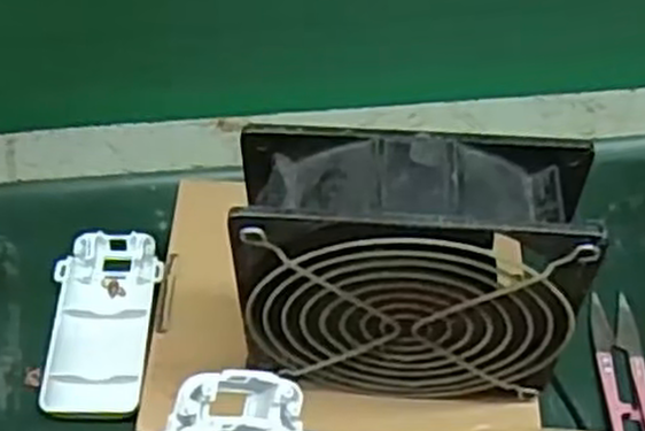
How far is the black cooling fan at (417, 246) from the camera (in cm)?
32.5
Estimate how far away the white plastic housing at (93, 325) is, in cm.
43.2
